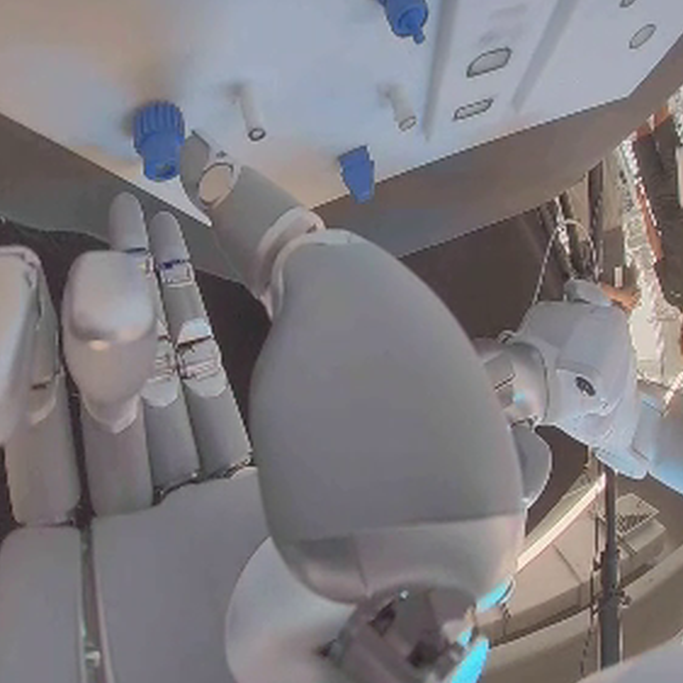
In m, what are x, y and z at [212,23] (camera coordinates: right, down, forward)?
(-0.038, -0.082, 0.078)

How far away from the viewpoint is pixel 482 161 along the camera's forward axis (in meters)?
0.282

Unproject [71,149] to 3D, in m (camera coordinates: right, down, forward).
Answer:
(-0.114, -0.065, 0.097)

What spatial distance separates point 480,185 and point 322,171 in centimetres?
22.9

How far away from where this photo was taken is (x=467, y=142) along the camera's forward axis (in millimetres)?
224

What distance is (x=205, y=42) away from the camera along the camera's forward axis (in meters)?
0.084

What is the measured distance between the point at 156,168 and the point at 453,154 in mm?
228

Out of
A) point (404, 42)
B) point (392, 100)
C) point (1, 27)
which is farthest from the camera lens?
point (392, 100)

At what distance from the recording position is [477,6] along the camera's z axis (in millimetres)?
98

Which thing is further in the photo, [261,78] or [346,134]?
[346,134]

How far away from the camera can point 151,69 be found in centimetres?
8.3

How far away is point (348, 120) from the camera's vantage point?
0.161 meters

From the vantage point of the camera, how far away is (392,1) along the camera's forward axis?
0.280 feet

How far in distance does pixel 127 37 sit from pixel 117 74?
1.5 centimetres

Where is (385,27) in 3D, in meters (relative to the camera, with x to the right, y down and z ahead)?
(0.023, -0.097, 0.107)

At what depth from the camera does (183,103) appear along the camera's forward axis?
0.105 meters

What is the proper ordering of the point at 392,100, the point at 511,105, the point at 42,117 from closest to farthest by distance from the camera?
the point at 42,117 < the point at 392,100 < the point at 511,105

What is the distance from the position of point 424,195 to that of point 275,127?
0.718 ft

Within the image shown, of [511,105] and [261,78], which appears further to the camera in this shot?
[511,105]

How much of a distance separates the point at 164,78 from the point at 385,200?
24.2 cm

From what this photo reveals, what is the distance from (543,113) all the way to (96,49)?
283mm

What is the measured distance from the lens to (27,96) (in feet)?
0.205
